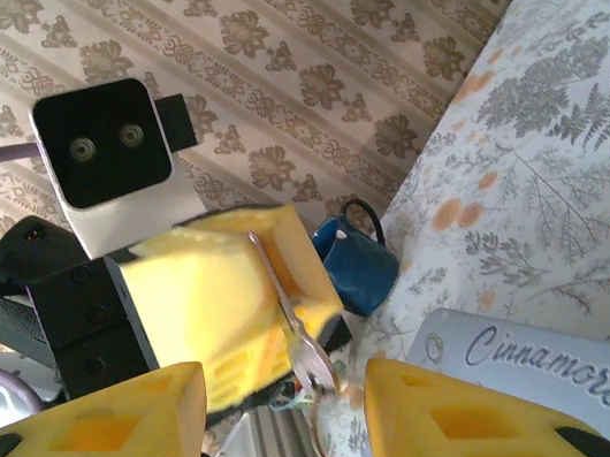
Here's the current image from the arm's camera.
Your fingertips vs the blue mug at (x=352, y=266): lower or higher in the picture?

Lower

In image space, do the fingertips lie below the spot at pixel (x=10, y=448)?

No

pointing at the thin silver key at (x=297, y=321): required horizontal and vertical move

3mm to the right, 5mm up

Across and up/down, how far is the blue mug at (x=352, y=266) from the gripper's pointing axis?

77mm to the right, 178mm down

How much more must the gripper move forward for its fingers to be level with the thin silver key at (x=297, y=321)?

Roughly 13mm

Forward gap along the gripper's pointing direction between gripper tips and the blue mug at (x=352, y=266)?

Roughly 330mm

